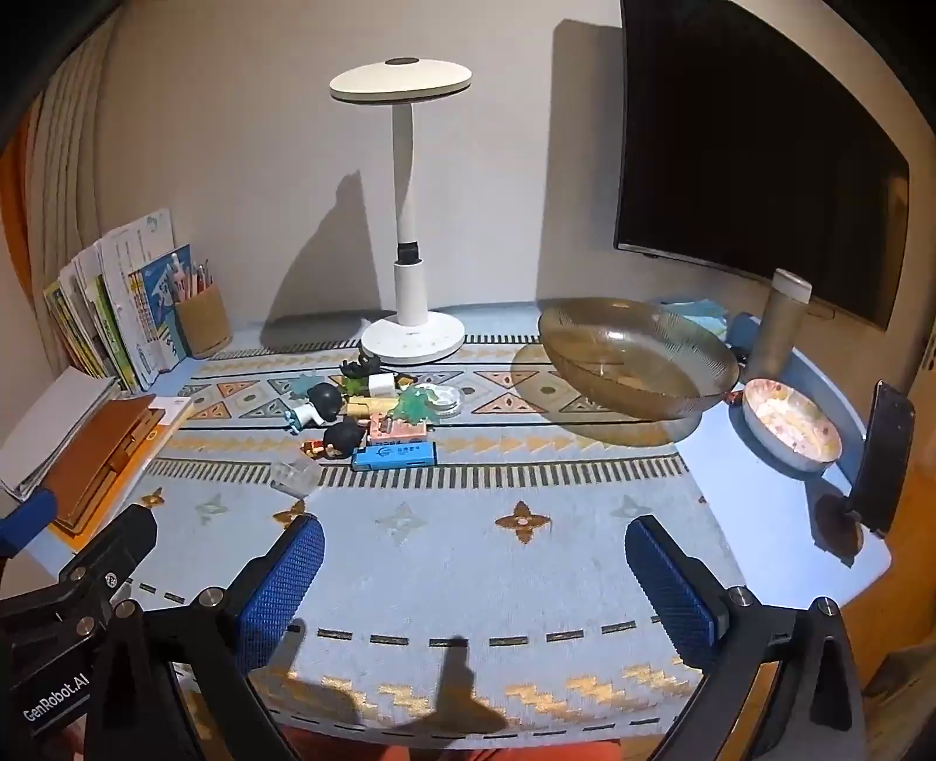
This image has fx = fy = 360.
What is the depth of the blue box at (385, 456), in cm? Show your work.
Real size ≈ 8.1 cm
Endpoints: (352, 459), (436, 453)
Size in pixels = sqrt((436 - 352)^2 + (459 - 453)^2) = 84 px
Distance from the camera = focal length * real size / size in pixels = 360 * 8.1 / 84 = 34.7 cm
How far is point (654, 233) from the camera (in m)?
0.425
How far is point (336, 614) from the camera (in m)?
0.219
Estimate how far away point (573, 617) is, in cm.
21.9
